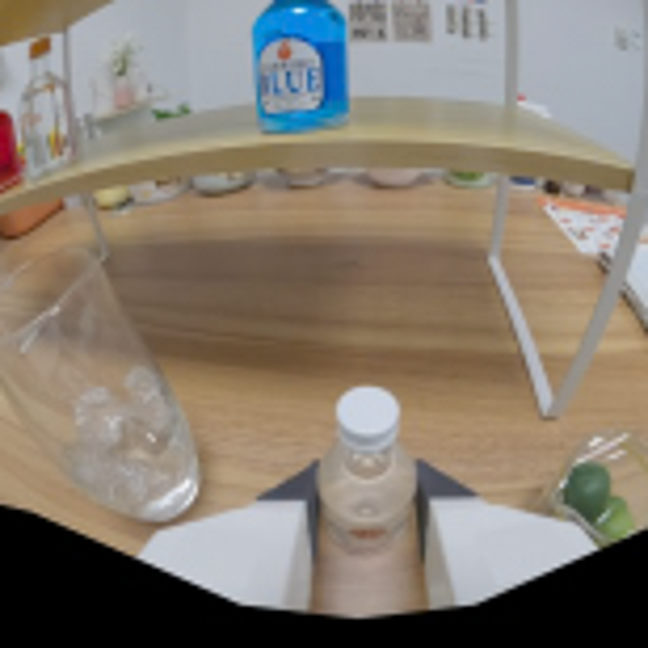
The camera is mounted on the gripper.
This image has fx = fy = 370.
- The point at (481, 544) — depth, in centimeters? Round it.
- About 7 cm from the camera.
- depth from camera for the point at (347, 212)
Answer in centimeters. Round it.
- I'd say 46 cm.
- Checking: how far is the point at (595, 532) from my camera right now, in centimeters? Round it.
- Estimated at 9 cm.
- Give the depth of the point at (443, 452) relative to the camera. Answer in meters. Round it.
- Approximately 0.19 m.
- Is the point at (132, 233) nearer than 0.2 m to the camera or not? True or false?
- false
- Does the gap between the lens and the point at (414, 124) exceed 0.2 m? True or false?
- false
